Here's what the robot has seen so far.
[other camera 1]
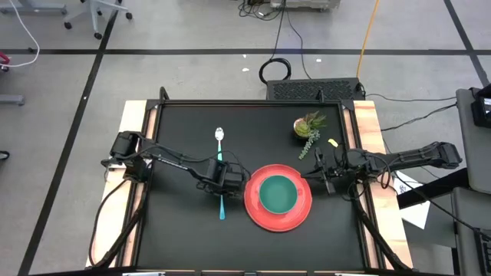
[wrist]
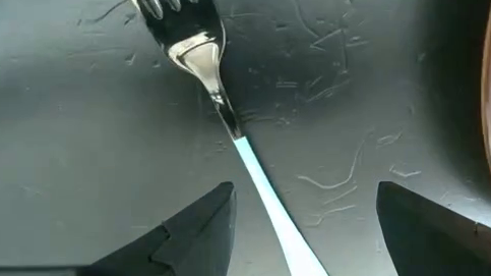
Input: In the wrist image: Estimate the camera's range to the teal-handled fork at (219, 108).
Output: 5.5 in
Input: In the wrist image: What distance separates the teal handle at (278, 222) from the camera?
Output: 6.2 in
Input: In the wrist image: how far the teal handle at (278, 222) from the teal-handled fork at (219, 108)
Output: 2.5 in
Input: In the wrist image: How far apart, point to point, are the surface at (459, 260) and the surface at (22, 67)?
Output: 6.0 in
